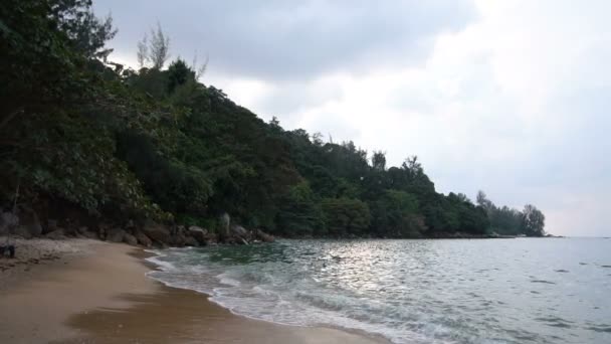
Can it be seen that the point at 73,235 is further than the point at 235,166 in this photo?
No

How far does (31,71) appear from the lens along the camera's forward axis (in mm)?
7941

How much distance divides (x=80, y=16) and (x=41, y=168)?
63.8 feet

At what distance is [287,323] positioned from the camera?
9164 millimetres

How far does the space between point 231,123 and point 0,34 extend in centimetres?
4610

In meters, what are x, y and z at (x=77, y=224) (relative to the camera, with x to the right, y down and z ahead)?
(-15.42, 3.57, 30.91)

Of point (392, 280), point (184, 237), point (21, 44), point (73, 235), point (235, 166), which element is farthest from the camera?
point (235, 166)

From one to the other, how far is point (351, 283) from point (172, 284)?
6339 millimetres

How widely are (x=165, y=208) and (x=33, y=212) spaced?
1522 cm

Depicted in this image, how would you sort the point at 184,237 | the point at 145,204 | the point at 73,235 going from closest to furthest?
the point at 145,204, the point at 73,235, the point at 184,237

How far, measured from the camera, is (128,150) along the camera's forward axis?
3656 cm

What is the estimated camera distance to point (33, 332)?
253 inches

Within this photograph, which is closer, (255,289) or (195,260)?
(255,289)

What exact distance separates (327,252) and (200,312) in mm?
26920

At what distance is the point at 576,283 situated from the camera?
20078 millimetres

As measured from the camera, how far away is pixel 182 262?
859 inches

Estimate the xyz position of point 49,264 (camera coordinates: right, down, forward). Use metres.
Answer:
(-8.09, 2.91, 14.44)

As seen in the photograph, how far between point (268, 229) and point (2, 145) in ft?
205

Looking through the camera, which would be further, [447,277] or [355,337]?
[447,277]

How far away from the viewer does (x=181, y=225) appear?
1529 inches

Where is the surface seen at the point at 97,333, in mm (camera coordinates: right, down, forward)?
(-3079, 2393, 6770)

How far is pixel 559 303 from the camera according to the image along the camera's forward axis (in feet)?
45.8

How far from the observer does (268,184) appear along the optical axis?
5106 cm
